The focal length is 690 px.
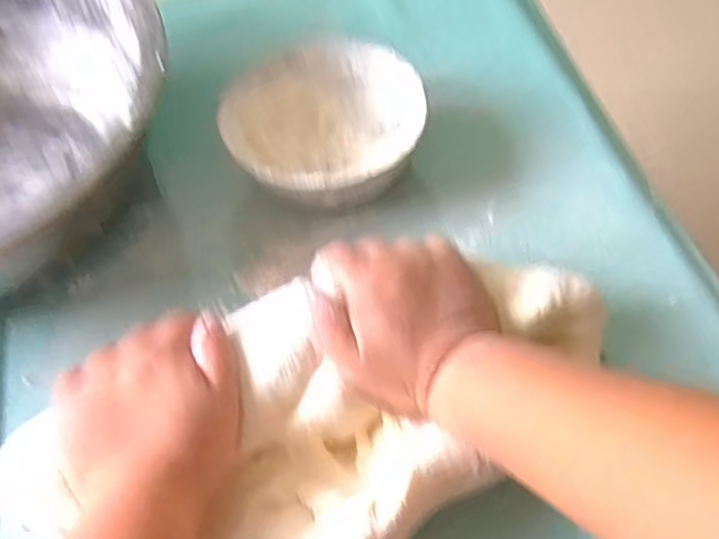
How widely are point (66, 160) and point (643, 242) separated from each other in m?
0.448

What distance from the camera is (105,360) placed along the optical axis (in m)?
0.378

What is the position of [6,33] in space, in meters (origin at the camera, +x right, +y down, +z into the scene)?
(-0.304, -0.203, 0.602)

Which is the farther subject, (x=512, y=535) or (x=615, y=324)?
(x=615, y=324)

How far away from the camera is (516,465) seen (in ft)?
1.028

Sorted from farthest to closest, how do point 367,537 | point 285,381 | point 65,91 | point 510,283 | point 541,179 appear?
point 65,91 > point 541,179 > point 510,283 > point 285,381 > point 367,537

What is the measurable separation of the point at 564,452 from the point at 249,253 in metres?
0.284

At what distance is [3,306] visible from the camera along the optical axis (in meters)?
0.484

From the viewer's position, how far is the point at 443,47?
0.613 m

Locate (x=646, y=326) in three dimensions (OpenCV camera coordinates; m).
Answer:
(0.183, 0.037, 0.441)

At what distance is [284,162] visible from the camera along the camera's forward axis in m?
0.521

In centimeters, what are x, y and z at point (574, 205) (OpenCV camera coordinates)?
(15.5, -4.6, 49.8)

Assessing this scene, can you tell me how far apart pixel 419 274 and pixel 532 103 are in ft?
0.782

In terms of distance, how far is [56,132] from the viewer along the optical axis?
580mm

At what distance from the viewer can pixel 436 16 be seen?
635mm

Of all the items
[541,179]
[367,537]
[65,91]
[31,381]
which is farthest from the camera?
[65,91]

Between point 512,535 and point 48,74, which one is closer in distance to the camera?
point 512,535

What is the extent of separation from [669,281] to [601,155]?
0.375 feet

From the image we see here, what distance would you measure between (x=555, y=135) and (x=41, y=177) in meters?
0.401

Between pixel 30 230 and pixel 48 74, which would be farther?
pixel 48 74

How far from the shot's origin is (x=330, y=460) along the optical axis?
375 millimetres

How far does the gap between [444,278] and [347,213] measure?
0.462 feet

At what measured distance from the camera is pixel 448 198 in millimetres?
516
